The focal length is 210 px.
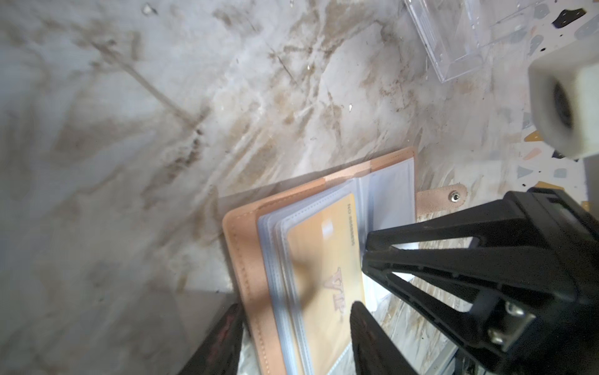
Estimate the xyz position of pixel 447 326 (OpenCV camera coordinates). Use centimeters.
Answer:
(8.1, 6.6, 11.2)

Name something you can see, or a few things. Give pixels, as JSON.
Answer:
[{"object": "clear acrylic stand", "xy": [453, 39]}]

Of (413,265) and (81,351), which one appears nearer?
(81,351)

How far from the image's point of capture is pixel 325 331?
120 millimetres

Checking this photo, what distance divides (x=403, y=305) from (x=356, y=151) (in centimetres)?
14.9

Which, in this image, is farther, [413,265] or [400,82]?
[400,82]

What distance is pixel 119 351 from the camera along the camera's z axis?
0.235 feet

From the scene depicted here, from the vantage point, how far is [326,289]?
0.118 m

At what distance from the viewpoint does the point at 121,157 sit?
0.068 meters

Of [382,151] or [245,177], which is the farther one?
[382,151]

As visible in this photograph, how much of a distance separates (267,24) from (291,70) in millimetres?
20

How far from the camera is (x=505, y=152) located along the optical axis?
0.388m

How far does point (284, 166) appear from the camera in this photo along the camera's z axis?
0.343ft

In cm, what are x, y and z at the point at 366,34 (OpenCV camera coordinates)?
(4.5, -9.4, 13.2)

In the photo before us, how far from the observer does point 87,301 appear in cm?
6.6

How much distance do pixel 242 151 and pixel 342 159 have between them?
6.4 centimetres

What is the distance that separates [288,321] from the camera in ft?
0.346

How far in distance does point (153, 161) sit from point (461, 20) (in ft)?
0.996
